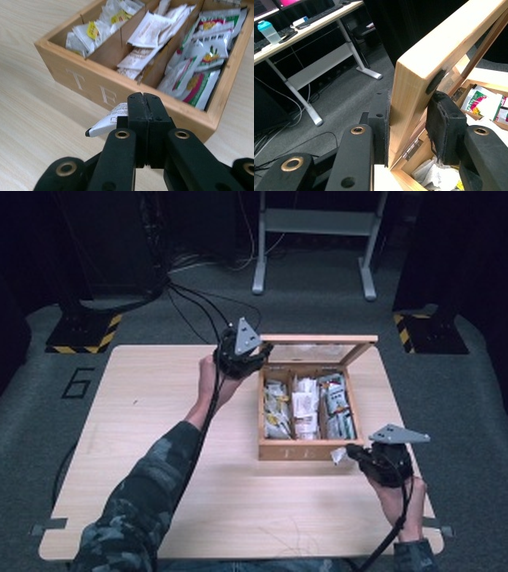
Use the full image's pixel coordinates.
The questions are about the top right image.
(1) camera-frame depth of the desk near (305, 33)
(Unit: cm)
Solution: around 126.6 cm
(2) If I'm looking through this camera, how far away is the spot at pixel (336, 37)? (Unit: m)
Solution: around 1.815 m
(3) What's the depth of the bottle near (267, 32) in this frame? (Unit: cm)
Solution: around 124.9 cm
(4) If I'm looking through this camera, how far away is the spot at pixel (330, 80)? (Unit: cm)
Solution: around 216.1 cm
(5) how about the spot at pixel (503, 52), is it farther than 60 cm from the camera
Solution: yes
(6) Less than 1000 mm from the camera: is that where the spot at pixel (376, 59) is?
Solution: no
